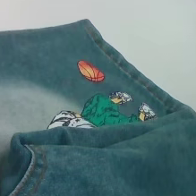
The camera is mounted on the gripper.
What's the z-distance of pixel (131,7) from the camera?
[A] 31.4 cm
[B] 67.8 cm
B
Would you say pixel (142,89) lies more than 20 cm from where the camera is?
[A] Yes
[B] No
A
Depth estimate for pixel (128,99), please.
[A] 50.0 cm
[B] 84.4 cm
A
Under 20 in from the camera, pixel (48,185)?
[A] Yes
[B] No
A
